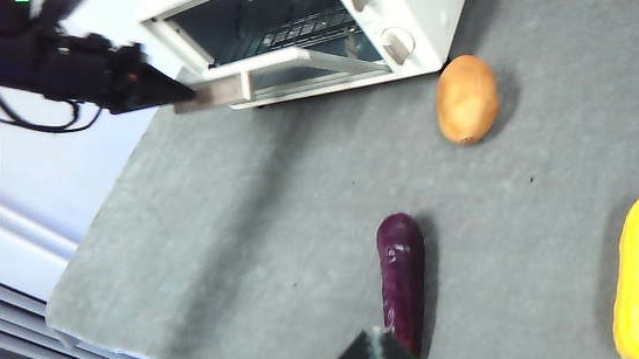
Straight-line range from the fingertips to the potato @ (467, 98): 0.41m.
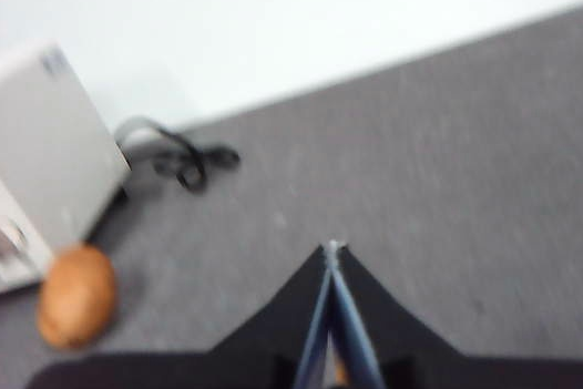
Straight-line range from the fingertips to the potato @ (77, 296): 0.35m.
